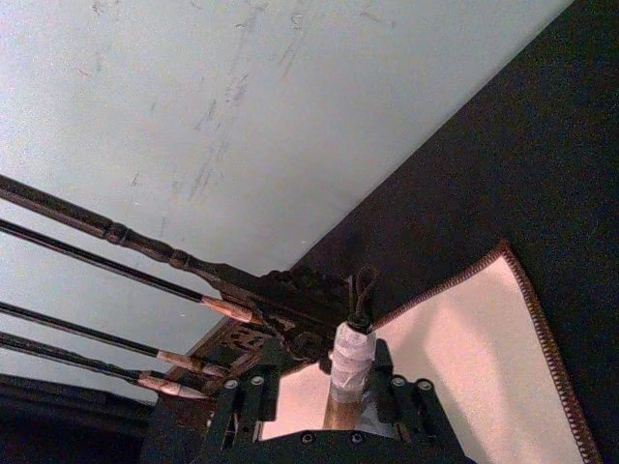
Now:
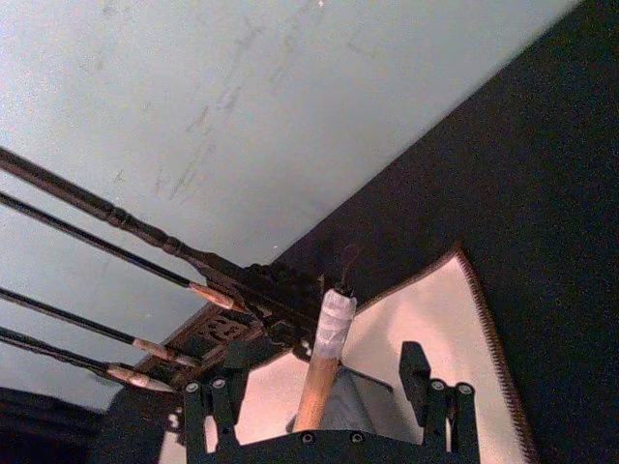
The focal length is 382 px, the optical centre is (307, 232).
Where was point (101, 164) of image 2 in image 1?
[115, 170]
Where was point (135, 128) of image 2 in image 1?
[144, 129]
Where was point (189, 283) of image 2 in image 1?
[201, 298]
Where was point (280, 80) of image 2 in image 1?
[289, 63]
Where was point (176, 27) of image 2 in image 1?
[171, 16]
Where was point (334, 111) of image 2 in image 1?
[353, 92]
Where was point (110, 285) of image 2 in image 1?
[142, 288]
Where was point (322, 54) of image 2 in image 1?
[334, 28]
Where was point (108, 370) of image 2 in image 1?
[139, 380]
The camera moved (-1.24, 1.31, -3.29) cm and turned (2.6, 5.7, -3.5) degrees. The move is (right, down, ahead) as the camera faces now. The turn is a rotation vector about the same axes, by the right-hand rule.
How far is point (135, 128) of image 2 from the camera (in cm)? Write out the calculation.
In image 1: (144, 129)
Lens distortion: small
Without the rotation = (144, 129) rotated by (-2.6, -5.7, 3.5) degrees = (106, 132)
Shift in x = 106 - 135 = -29 px
Pixels from centre = 106 - 307 = -201 px
Depth = (focal length * move right - pixels from centre * move ahead) / shift = (382 * (-1.24) - (-201) * (-3.29)) / (-29) = (-473.68 - 661.29) / (-29) = -1134.97 / (-29) = 39.1 cm
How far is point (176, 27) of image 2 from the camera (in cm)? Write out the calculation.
In image 1: (171, 16)
Lens distortion: small
Without the rotation = (171, 16) rotated by (-2.6, -5.7, 3.5) degrees = (144, 21)
Shift in x = 144 - 176 = -32 px
Pixels from centre = 144 - 307 = -163 px
Depth = (focal length * move right - pixels from centre * move ahead) / shift = (382 * (-1.24) - (-163) * (-3.29)) / (-32) = (-473.68 - 536.27) / (-32) = -1009.95 / (-32) = 31.6 cm
